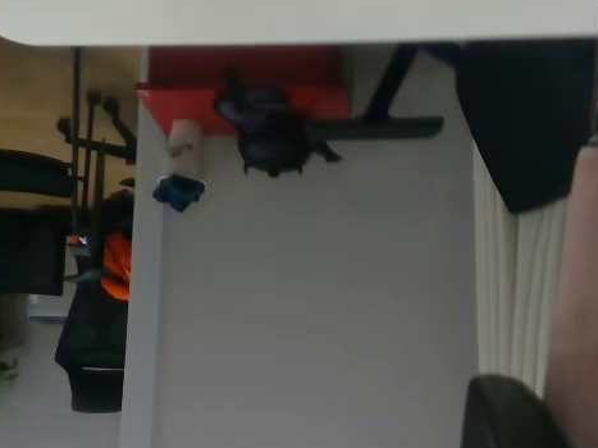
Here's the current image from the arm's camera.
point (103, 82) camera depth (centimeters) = 312
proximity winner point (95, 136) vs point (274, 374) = point (274, 374)
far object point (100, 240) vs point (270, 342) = point (100, 240)
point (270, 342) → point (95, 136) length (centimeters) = 231
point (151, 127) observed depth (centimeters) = 166
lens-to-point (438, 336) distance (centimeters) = 152
